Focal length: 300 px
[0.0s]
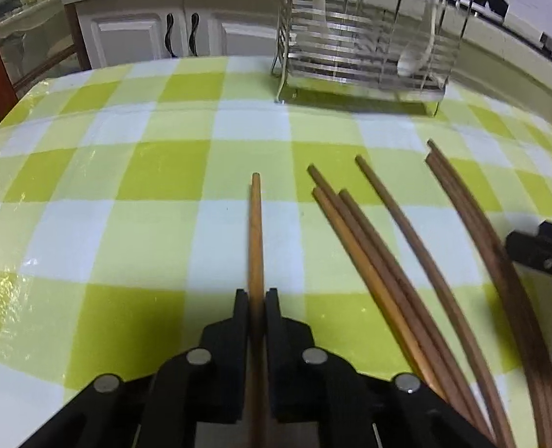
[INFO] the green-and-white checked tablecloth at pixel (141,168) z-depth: 0.18 metres
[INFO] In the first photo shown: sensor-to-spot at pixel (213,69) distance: 0.27 metres
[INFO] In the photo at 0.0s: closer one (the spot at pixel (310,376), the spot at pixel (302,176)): The spot at pixel (310,376)
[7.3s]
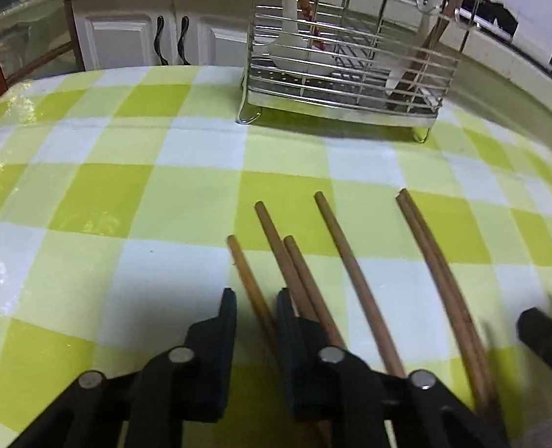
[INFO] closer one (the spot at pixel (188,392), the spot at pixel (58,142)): The spot at pixel (188,392)
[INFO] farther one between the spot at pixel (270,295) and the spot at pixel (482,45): The spot at pixel (482,45)
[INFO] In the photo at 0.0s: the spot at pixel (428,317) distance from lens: 0.13 metres
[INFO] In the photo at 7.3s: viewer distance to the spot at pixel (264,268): 0.14 metres
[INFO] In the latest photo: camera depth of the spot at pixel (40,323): 0.11 metres
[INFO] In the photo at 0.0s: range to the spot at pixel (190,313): 0.13 metres
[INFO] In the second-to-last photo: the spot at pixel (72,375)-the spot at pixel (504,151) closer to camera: The spot at pixel (72,375)
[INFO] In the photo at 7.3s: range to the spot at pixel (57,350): 0.10 metres
